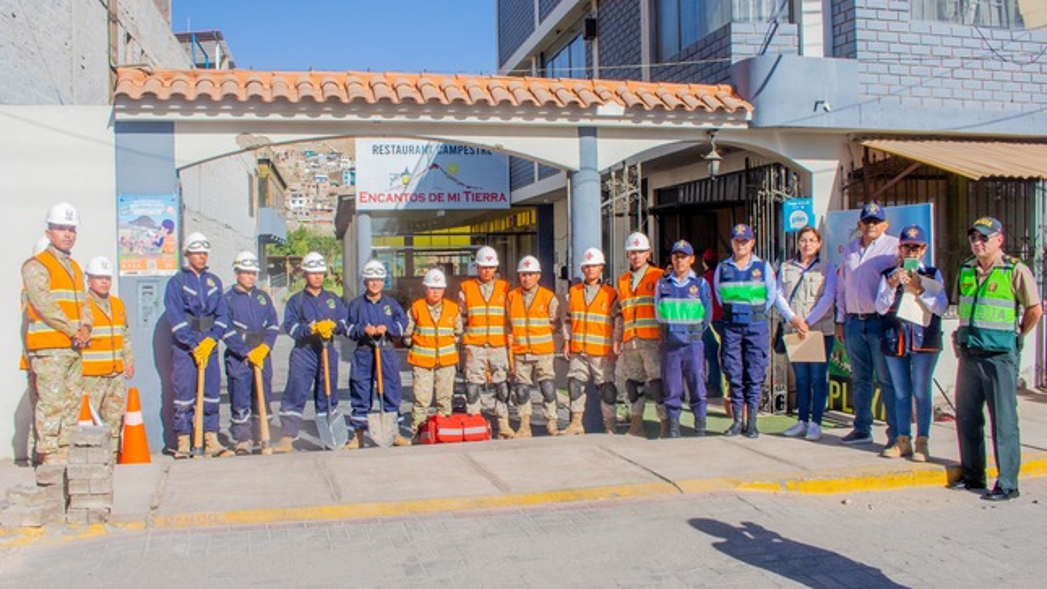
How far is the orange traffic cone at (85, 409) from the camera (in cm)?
726.2
